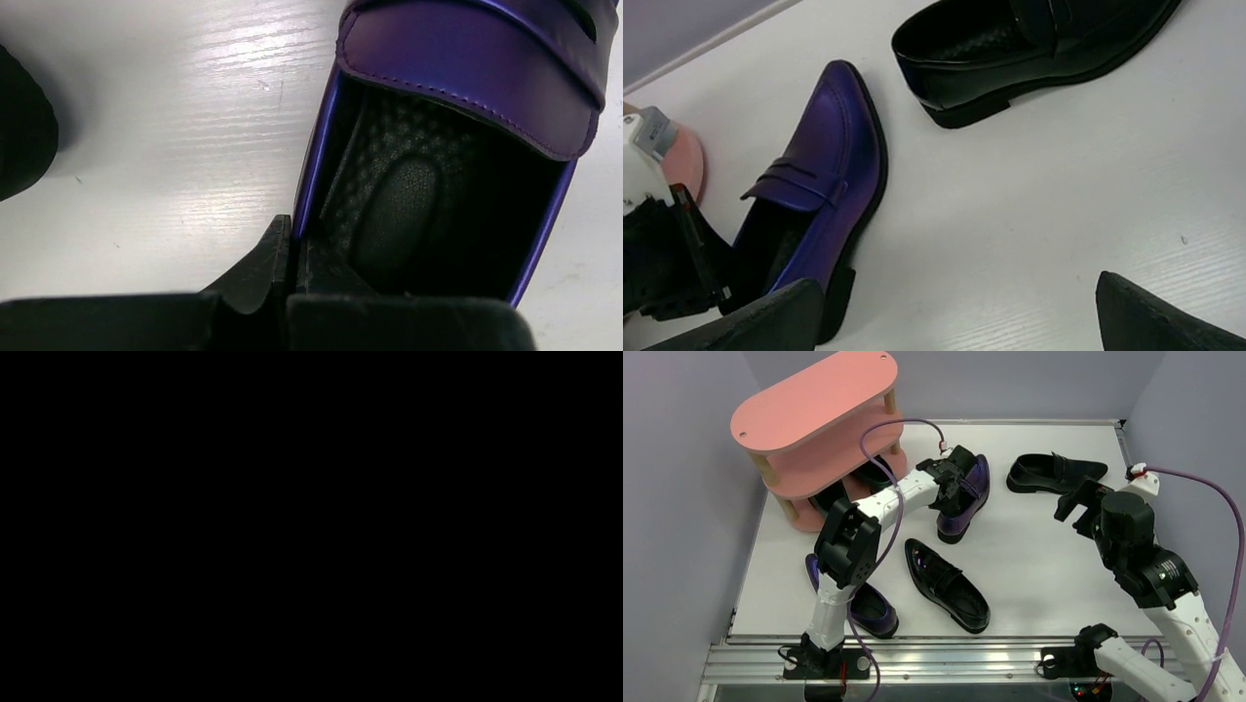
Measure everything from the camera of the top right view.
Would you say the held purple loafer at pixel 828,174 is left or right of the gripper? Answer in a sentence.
I'd say left.

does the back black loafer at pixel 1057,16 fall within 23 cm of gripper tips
No.

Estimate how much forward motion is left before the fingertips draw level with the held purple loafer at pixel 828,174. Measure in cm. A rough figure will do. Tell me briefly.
Something like 25 cm.

